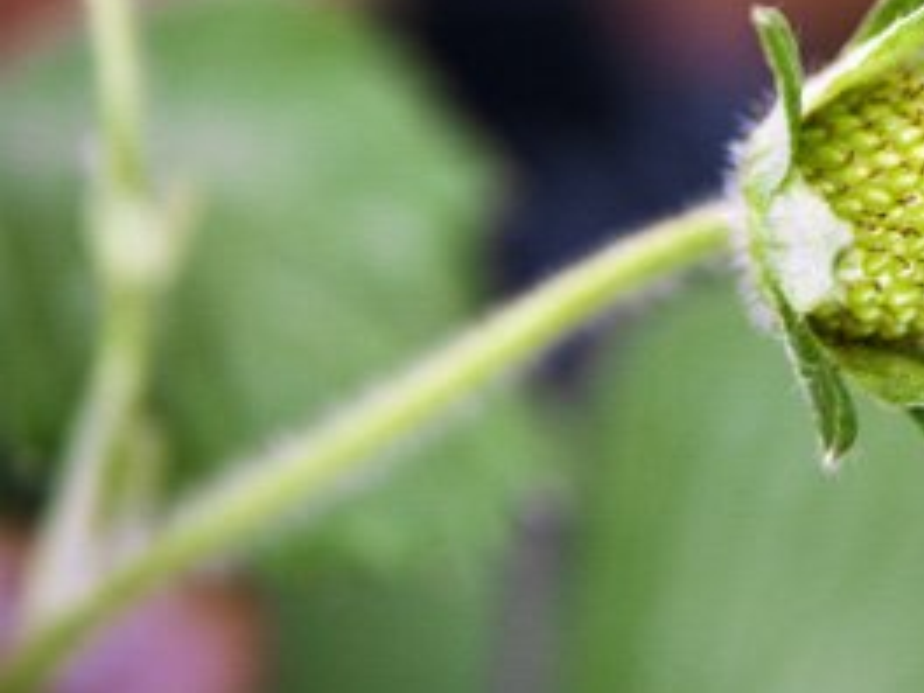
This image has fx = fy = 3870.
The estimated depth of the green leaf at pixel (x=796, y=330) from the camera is 13.9 cm.
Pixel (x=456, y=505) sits 18.5 cm from the camera.
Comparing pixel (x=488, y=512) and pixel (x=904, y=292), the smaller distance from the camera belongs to pixel (x=904, y=292).
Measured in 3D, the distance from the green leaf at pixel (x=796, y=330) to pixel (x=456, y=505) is 5.0 cm.
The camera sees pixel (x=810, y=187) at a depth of 14.5 cm.
